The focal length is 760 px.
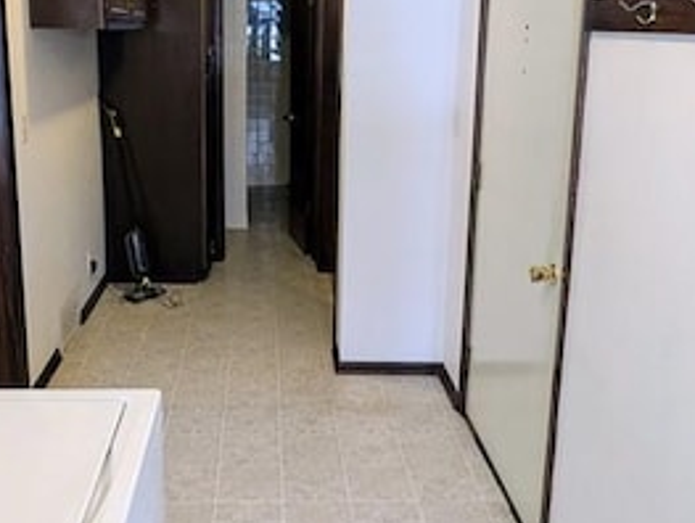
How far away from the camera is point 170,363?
3.60 metres

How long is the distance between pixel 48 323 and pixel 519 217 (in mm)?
2111

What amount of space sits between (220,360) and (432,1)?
74.5 inches

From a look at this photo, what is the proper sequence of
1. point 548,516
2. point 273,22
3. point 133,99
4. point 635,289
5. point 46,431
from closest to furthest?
point 46,431 < point 635,289 < point 548,516 < point 133,99 < point 273,22

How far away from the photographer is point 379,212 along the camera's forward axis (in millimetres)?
3346

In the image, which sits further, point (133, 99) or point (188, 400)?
point (133, 99)

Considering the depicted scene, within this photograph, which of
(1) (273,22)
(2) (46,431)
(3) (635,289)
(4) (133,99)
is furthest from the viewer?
(1) (273,22)

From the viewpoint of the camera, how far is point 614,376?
1843 mm

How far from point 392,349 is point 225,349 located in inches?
32.4

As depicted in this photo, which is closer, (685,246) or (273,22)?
(685,246)

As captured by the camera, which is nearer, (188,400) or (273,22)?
(188,400)

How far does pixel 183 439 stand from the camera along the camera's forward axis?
9.66ft

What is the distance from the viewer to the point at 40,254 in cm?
325

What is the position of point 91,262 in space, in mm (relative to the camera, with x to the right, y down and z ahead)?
(-1451, -3, 4187)

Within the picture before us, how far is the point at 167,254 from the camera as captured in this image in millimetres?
4648

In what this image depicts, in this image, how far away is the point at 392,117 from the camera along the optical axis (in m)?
3.22

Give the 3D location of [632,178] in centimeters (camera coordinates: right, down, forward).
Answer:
(61, -19, 170)

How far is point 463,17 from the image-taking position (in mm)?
3050

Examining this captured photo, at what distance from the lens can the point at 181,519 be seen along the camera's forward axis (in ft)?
8.22

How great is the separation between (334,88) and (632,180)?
9.37 feet

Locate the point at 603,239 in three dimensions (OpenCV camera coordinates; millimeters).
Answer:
(588, -63, 1857)

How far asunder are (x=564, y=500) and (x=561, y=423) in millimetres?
199

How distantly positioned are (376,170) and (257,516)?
1474mm
